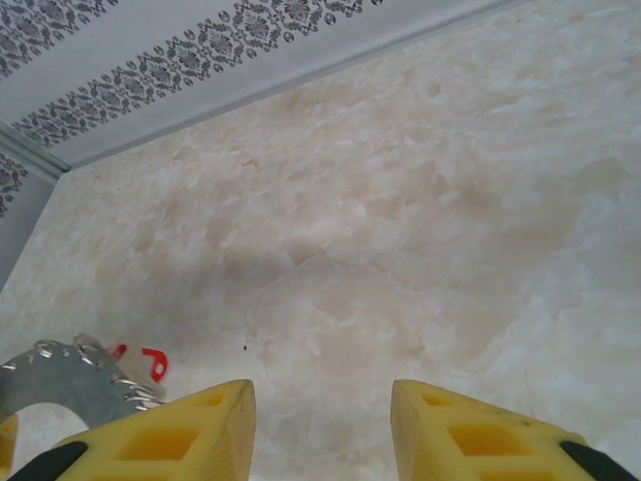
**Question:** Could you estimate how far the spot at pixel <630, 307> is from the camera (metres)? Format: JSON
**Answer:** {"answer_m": 0.241}

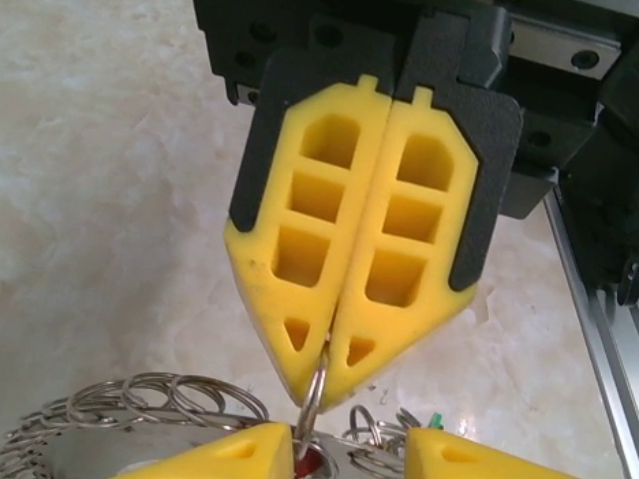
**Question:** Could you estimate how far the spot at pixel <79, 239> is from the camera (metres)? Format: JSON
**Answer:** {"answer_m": 0.341}

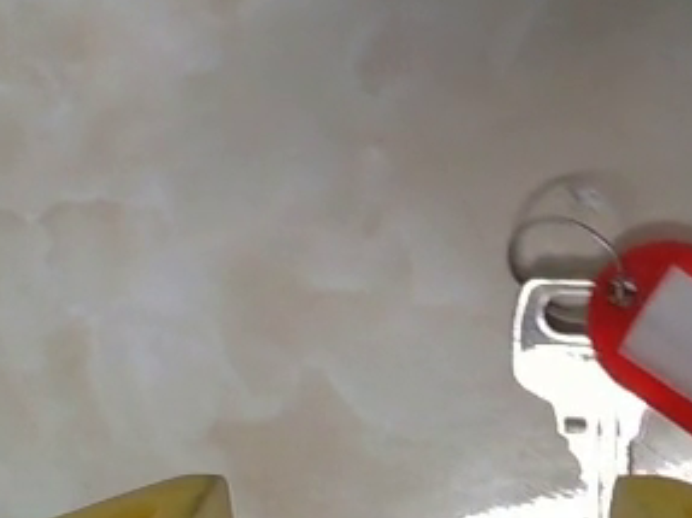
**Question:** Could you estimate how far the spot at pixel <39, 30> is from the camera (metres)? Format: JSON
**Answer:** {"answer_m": 0.167}

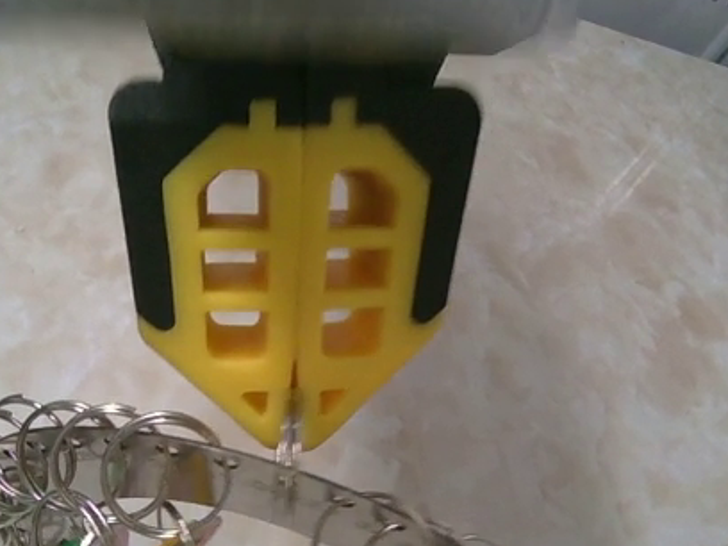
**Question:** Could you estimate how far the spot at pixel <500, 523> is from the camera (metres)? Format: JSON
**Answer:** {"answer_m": 0.318}

